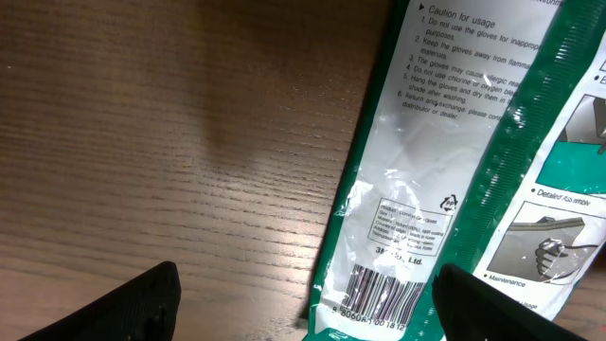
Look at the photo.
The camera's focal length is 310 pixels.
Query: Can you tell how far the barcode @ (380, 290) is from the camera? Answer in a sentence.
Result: The camera is 0.15 m from the barcode @ (380, 290).
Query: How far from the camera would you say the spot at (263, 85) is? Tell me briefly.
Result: 0.13 m.
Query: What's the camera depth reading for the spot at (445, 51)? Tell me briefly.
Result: 0.11 m or so.
